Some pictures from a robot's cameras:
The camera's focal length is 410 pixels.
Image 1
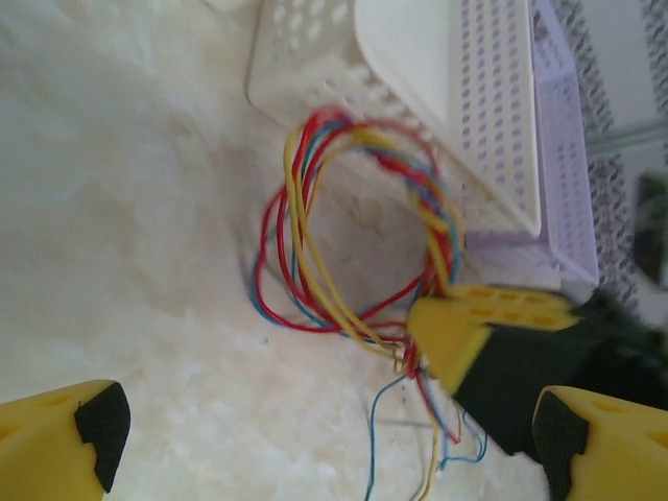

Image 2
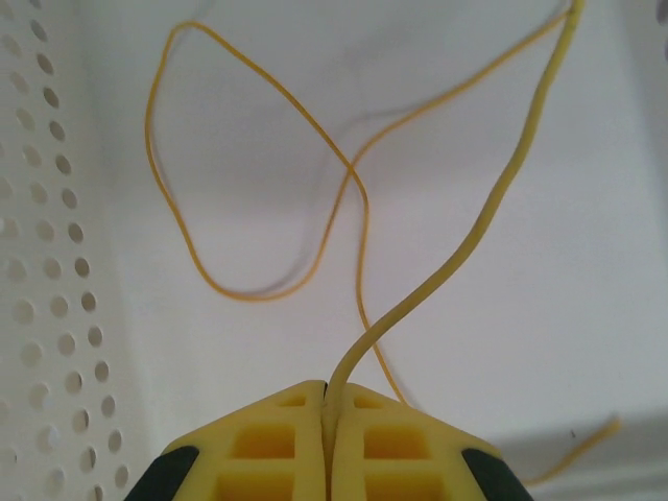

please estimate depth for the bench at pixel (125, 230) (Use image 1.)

16.3 cm

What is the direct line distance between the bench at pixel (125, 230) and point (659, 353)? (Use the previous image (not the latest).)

21.0 cm

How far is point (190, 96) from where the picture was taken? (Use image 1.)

19.3 cm

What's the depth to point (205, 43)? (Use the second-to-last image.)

20.3 cm

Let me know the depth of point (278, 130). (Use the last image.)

17.9 cm

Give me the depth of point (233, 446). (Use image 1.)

18.9 cm

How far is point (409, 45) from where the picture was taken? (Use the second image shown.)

17.1 cm

